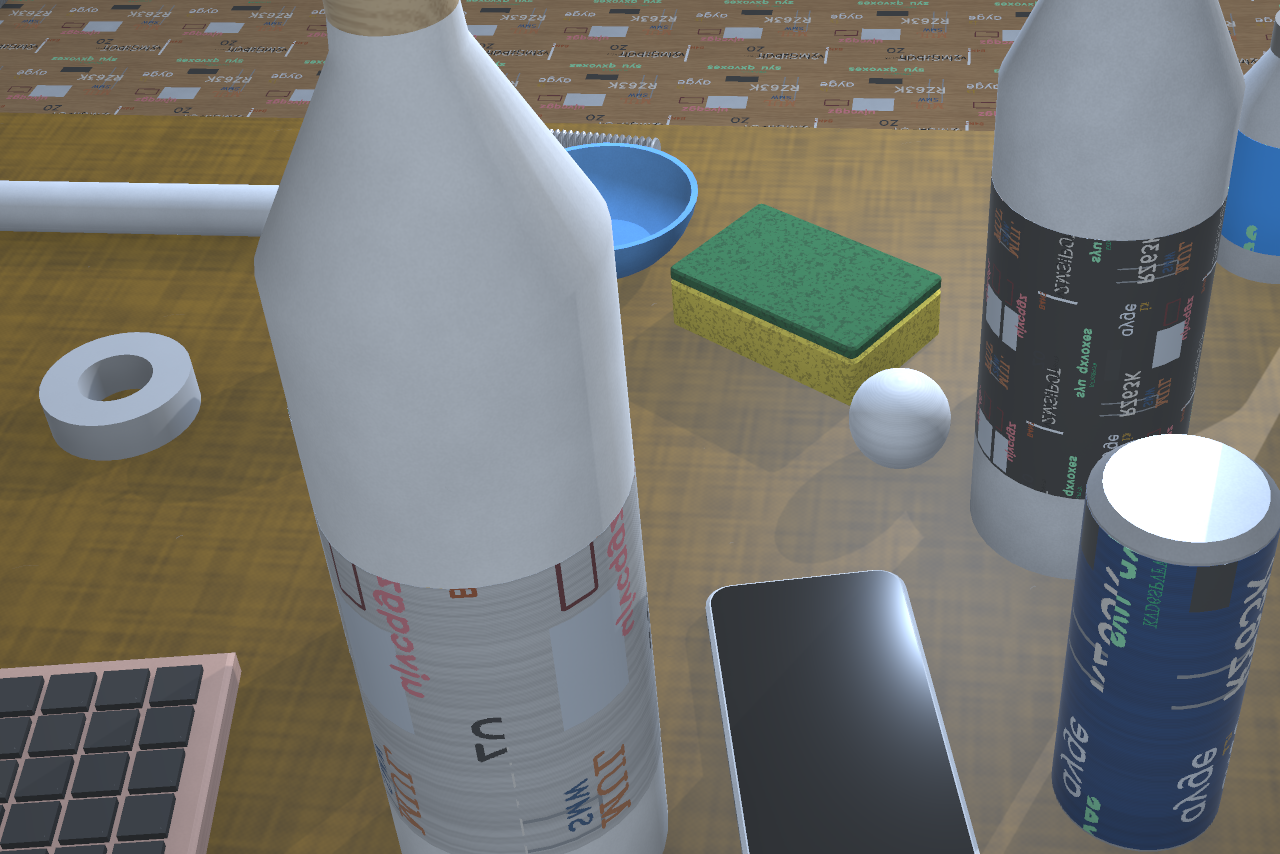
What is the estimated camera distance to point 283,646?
656 mm

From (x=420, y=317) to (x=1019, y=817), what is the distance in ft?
0.942

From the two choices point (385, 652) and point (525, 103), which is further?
point (385, 652)

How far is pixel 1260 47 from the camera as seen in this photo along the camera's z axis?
2602mm

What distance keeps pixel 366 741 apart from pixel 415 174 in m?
0.282

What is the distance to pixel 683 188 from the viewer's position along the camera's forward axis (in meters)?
0.829

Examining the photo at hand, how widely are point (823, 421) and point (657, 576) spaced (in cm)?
11.0

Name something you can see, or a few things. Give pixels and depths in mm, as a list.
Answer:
- sponge (806, 301): 744 mm
- ball (899, 418): 680 mm

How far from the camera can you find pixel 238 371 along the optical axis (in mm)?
787

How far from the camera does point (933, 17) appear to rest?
9.000 ft

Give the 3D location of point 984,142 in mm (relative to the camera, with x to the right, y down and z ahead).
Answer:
(173, -142, 890)

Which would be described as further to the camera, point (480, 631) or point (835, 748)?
point (835, 748)

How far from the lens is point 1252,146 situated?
750mm

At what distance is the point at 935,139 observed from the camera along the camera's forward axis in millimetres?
895

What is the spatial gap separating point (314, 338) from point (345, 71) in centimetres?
6.1

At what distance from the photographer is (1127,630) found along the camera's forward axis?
1.641ft

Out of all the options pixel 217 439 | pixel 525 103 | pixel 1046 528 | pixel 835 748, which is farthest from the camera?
pixel 217 439

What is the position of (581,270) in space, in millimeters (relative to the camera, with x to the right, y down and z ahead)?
(-14, -37, 417)
